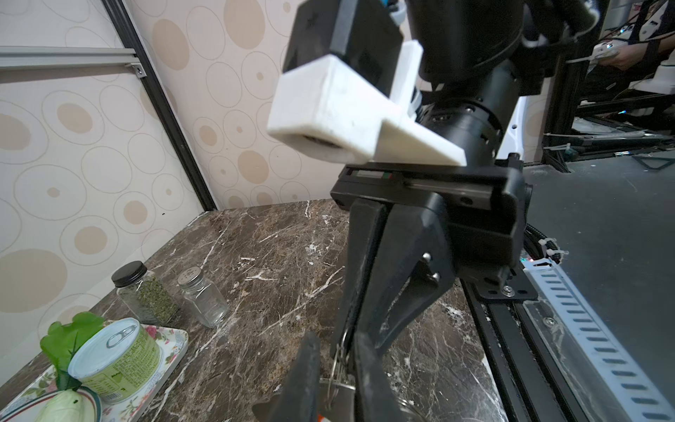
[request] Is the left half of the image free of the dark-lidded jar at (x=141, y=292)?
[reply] no
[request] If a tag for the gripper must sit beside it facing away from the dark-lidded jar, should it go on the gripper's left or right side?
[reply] right
